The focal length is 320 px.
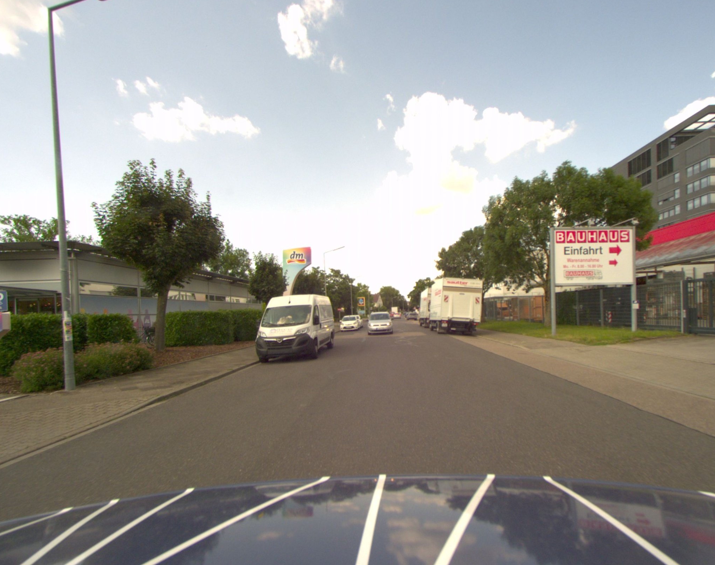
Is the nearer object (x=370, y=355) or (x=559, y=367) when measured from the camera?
(x=559, y=367)

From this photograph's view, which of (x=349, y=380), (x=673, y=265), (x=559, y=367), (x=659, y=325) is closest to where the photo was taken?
(x=349, y=380)

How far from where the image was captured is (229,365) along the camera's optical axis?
11434 millimetres

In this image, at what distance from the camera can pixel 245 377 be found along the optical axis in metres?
9.42

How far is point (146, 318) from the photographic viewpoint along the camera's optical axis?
20.6m

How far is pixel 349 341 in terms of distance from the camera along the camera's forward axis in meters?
19.4

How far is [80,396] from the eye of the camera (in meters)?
7.42

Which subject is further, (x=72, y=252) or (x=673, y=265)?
(x=673, y=265)

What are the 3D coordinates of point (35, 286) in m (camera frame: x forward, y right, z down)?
(16.48, -15.05, 0.32)

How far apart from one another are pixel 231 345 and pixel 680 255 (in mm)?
34146

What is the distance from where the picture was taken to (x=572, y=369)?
864 centimetres

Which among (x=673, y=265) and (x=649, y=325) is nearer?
(x=649, y=325)

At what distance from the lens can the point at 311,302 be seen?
12414mm

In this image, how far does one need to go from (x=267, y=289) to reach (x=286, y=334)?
579 inches

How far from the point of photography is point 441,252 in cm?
3498

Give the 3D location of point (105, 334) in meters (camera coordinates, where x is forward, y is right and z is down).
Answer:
(10.41, -7.67, 1.65)

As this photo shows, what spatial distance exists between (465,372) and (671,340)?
1101 centimetres

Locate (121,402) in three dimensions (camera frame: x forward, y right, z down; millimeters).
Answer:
(6918, -4899, 2532)

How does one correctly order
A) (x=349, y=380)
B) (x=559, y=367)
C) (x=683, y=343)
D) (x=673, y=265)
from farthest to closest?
(x=673, y=265) > (x=683, y=343) > (x=559, y=367) > (x=349, y=380)

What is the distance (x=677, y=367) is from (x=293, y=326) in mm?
11410

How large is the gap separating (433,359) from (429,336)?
33.0 ft

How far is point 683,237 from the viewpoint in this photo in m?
27.9

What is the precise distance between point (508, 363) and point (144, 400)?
31.9 ft
